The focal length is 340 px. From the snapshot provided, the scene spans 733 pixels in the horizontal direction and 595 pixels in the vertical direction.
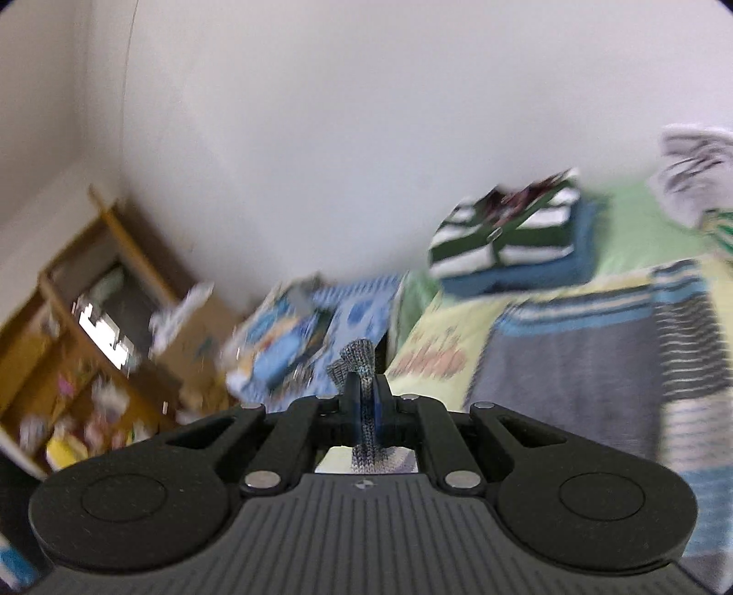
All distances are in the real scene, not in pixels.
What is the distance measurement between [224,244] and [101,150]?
1.23m

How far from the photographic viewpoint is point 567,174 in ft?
1.37

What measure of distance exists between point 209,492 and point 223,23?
37.32 inches

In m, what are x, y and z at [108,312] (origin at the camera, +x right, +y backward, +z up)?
(-2.445, -2.561, -0.158)

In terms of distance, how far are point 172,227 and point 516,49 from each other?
1.70 meters

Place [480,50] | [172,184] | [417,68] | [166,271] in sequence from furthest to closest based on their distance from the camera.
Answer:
[166,271]
[172,184]
[417,68]
[480,50]

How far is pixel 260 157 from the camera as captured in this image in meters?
0.87

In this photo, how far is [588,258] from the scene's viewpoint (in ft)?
1.24

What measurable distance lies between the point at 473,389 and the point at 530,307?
0.14 m

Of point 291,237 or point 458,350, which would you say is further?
point 291,237

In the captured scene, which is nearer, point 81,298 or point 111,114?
point 111,114

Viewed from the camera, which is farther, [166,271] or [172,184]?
[166,271]

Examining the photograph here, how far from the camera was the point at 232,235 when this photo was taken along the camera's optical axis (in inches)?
49.46

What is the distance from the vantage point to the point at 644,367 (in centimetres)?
22.9

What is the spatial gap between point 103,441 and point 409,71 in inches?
97.49

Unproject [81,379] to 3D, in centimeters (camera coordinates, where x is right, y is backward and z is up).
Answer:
(-183.2, -157.4, -54.2)

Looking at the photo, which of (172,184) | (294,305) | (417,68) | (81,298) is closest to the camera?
(417,68)

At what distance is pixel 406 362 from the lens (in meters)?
0.50

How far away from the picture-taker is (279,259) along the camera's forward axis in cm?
119.3

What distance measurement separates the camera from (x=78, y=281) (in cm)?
221.2

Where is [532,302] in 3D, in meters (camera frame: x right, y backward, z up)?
(0.221, -0.410, -0.009)

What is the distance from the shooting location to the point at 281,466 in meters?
0.06

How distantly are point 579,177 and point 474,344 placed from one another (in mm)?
357
